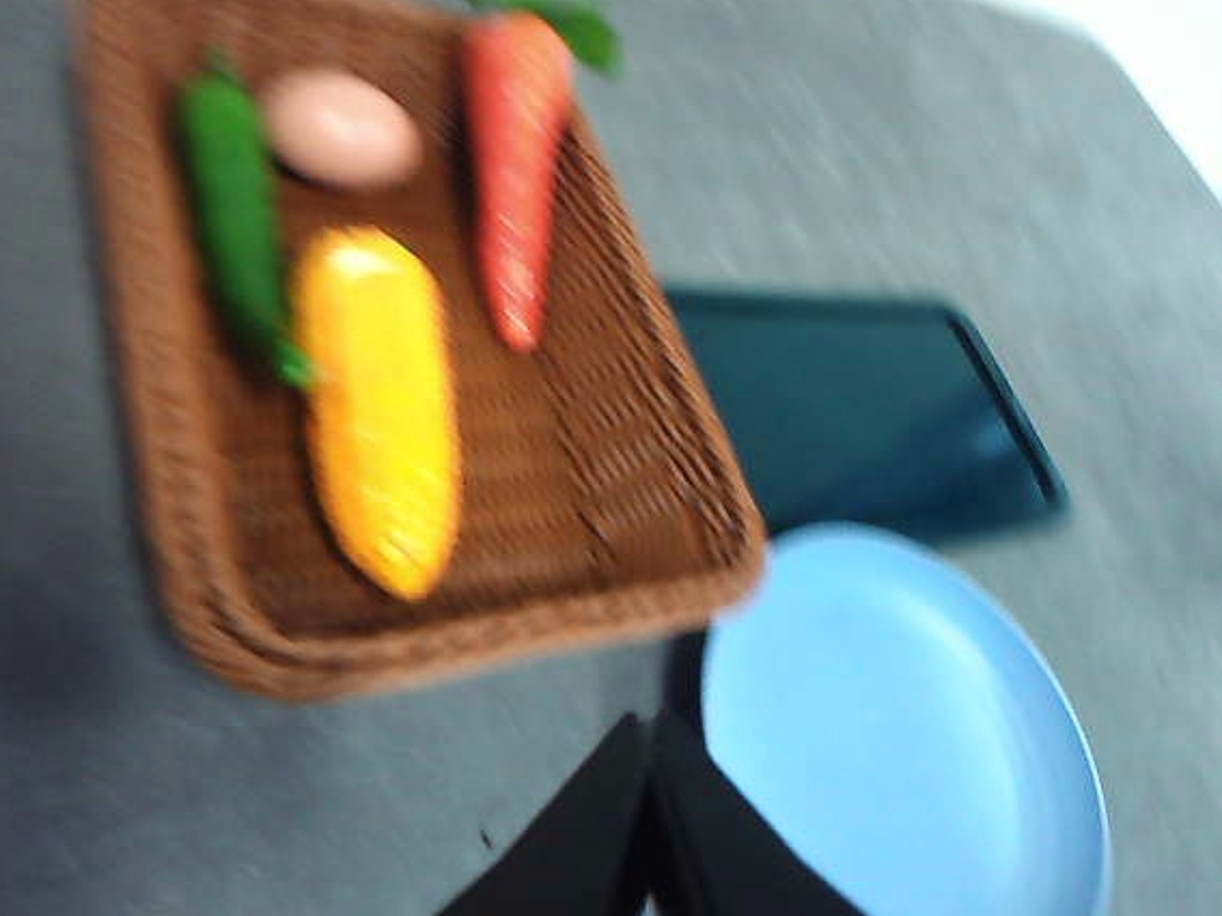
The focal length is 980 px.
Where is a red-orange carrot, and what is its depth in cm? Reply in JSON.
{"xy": [514, 171], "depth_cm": 41.4}
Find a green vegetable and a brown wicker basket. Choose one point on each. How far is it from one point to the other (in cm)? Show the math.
Green vegetable: pixel (235, 212), depth ≈ 35.4 cm
Brown wicker basket: pixel (656, 473), depth ≈ 37.9 cm
Gap across the image ≈ 17.7 cm
Depth gap = 37.9 - 35.4 = 2.5 cm
Straight-line distance = √(gap across the image² + depth gap²) = √(17.7² + 2.5²) = 17.9 cm
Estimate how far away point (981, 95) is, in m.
0.829
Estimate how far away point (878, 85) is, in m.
0.747
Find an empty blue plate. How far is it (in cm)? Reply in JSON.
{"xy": [904, 751], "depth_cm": 42.1}
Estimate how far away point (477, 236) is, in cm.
45.0
